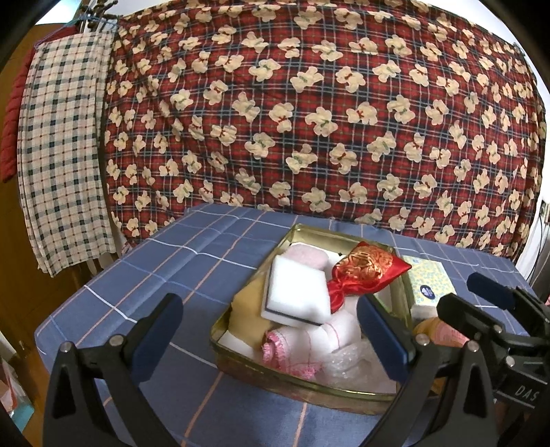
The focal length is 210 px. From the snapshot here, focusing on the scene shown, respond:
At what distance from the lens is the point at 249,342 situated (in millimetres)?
195

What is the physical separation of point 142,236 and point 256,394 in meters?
0.77

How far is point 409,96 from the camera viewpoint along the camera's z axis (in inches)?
13.23

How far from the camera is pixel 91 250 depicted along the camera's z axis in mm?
645

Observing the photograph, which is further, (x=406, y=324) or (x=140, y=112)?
(x=140, y=112)

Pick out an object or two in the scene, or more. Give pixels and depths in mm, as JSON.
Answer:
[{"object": "overfilled tin", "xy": [309, 385], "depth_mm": 133}]

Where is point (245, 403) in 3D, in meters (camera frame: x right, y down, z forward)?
(-0.022, 0.156, 0.148)

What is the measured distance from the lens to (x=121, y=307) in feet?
0.75

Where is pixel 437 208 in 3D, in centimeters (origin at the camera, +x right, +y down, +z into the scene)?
(48.4, -7.5, 45.6)

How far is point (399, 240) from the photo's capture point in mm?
472

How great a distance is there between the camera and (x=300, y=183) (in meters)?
0.52

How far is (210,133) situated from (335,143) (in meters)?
0.33

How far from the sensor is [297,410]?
0.471ft

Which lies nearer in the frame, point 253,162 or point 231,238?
point 231,238

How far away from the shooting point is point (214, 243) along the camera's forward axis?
407 millimetres

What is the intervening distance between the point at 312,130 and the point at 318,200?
7.17 inches

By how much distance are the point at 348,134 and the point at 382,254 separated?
13.38 inches

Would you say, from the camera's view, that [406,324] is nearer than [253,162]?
Yes
